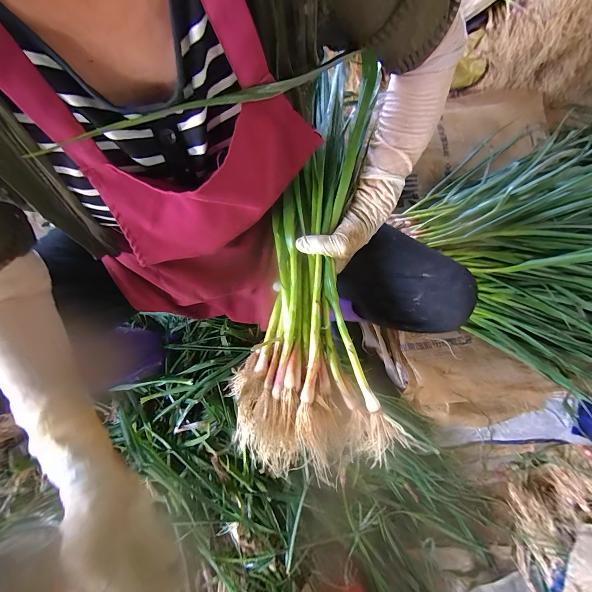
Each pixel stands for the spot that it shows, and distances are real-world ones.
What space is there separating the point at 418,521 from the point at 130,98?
896 mm

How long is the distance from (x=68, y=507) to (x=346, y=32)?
1.617ft

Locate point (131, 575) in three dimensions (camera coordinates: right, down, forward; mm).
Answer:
(-138, 234, 242)

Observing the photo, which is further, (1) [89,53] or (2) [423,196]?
(2) [423,196]

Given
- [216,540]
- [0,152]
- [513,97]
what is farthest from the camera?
[513,97]

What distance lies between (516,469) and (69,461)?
35.74 inches

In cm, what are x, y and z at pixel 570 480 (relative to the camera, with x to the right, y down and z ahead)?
(63.5, 42.5, 66.8)

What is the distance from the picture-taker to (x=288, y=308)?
357 millimetres

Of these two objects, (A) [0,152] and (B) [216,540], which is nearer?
(A) [0,152]

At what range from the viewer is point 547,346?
0.690 meters

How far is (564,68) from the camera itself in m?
0.877

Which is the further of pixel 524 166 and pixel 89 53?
pixel 524 166

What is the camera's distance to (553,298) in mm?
649

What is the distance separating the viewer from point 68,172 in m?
0.222

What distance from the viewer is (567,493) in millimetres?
670

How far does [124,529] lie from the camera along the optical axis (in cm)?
25.5

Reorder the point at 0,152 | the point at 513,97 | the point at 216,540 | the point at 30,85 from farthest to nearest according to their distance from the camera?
the point at 513,97, the point at 216,540, the point at 0,152, the point at 30,85

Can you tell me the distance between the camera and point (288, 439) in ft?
1.160

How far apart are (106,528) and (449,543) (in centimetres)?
74.8

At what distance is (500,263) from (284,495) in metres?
0.678

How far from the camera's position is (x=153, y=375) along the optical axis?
603 mm

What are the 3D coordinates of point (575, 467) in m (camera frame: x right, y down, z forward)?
(0.658, 0.402, 0.679)

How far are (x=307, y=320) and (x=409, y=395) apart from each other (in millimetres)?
449
